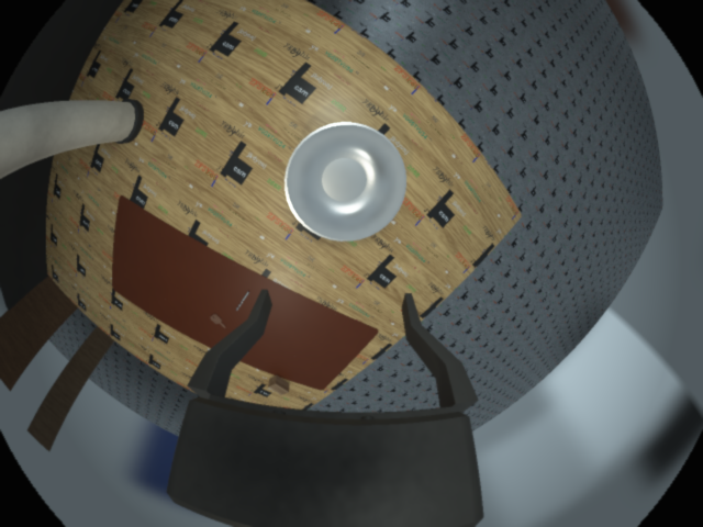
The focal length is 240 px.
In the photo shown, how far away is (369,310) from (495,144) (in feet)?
4.678

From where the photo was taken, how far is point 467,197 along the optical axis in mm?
415

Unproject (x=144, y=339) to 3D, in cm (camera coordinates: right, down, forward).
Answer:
(-60.3, 22.2, 49.6)

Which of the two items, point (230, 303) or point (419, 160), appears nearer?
point (419, 160)

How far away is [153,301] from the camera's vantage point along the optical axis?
0.444 meters

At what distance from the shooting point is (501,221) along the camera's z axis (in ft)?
1.458

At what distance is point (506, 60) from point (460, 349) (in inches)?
94.38

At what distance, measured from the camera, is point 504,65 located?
3.169 ft

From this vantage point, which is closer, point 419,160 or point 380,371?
point 419,160

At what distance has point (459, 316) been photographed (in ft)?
5.960

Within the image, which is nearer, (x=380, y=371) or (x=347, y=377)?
(x=347, y=377)

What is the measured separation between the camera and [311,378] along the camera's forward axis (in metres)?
0.594

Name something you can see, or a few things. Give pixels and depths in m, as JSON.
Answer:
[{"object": "bowl", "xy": [345, 181], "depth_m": 0.381}, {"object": "key", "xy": [216, 320], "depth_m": 0.478}, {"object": "block", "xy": [278, 385], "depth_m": 0.557}]

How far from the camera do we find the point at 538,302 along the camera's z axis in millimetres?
1908

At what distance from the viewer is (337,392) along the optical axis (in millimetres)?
2105

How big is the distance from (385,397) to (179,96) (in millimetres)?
2675

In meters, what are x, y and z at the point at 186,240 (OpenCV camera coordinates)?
(-0.322, -0.044, 0.394)

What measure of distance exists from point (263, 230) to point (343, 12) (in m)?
1.377
